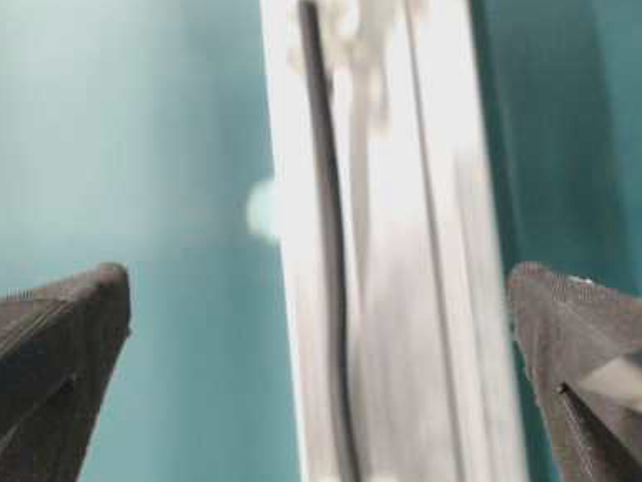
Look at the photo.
What depth does the camera see pixel [403, 10] at? (Unit: meters) Tell me briefly.
That's 0.315 metres.
I want to know how far pixel [375, 163] is from pixel [248, 255]. (Unit: meters) Tell me briefly.
About 0.047 metres, straight-line.
Estimate depth: pixel [586, 107]. (Unit: meters) Tell me briefly.
Maybe 0.326 metres.
Say the depth of pixel [383, 67]. (Unit: meters) Tell me briefly.
About 0.311 metres from the camera.
what depth is pixel [375, 163] at
(Unit: meters) Tell me briefly.
Around 0.305 metres.
what depth is pixel [248, 255] at
(Unit: meters) Tell me briefly.
I'd say 0.320 metres.
distance pixel [383, 67] and pixel [566, 132]
(Unit: meters) Tell me briefly.
Around 0.060 metres, point to point.
Depth reading at pixel [403, 19]? (Unit: meters) Tell me briefly.
The camera is 0.314 metres from pixel [403, 19].
